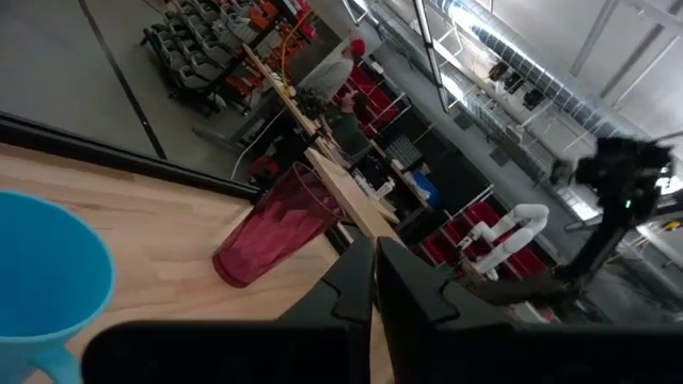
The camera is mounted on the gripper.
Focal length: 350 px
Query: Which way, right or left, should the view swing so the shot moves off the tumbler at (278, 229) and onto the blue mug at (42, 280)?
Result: left
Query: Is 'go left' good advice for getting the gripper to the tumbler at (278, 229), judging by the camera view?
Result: yes
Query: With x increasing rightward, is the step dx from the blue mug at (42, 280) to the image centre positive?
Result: yes
